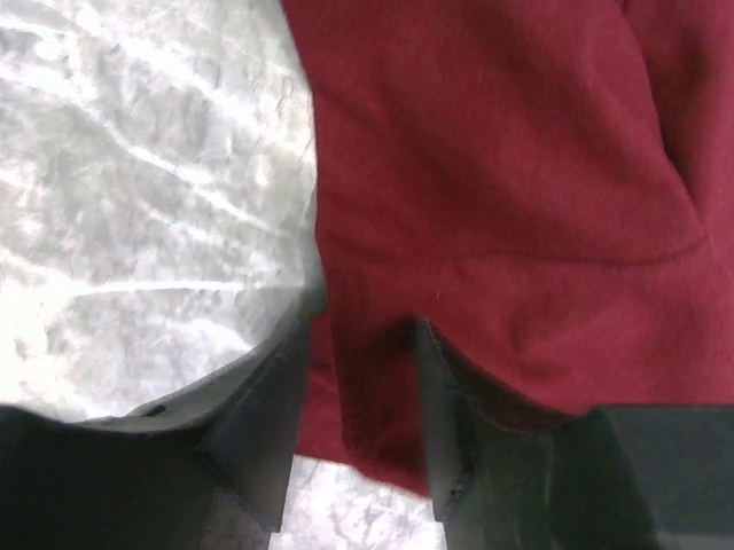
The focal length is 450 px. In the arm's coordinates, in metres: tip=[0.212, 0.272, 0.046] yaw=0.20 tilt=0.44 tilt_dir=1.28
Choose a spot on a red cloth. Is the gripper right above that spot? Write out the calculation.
Red cloth: pixel (525, 155)
Going straight down, the gripper lands at: (348, 292)
Gap right in the picture ≈ 0.048 m
Gap up in the picture ≈ 0.056 m
Picture right, in the arm's axes = (cos(yaw), sin(yaw)) = (cos(0.20), sin(0.20)) = (0.980, 0.199)
Picture up, in the arm's axes = (-sin(yaw), cos(yaw)) = (-0.199, 0.980)
Move = gap right × picture right + gap up × picture up = 0.048 × (0.980, 0.199) + 0.056 × (-0.199, 0.980) = (0.036, 0.064) m
New position = tip + move = (0.212, 0.272) + (0.036, 0.064) = (0.248, 0.336) m
Length of the move = √(0.036² + 0.064²) = 0.073 m
Lined up (within 0.02 m)? 0.073 ≥ 0.02, so no
